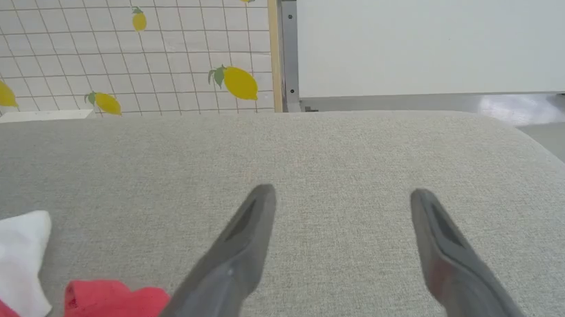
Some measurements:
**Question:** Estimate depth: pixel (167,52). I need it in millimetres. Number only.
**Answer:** 860

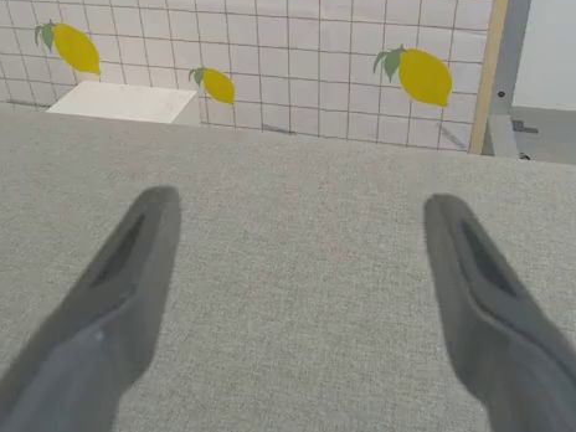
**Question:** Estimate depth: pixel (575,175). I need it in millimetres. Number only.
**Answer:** 426

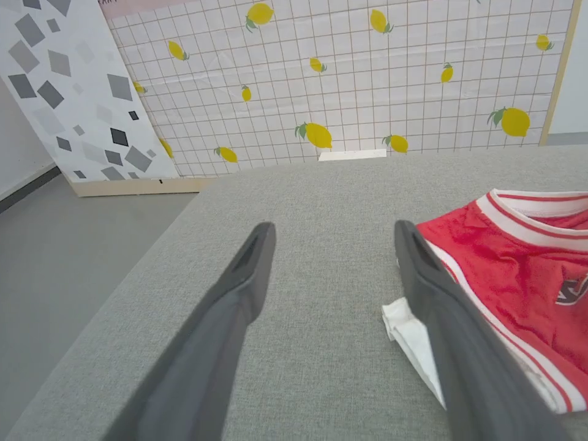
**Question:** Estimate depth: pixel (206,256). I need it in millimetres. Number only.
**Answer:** 351

